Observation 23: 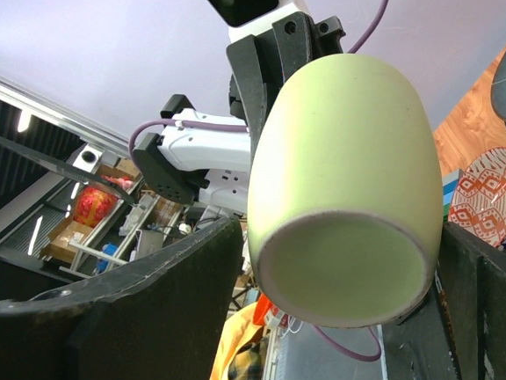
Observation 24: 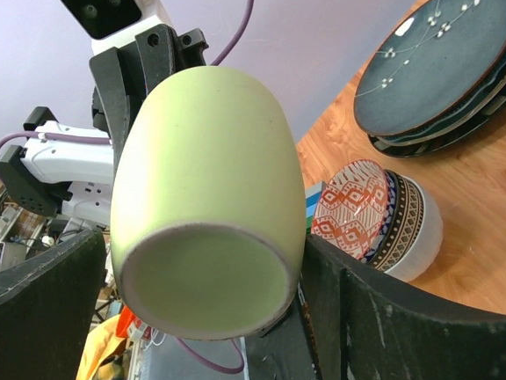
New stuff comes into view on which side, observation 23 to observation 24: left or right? right
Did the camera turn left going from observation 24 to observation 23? yes
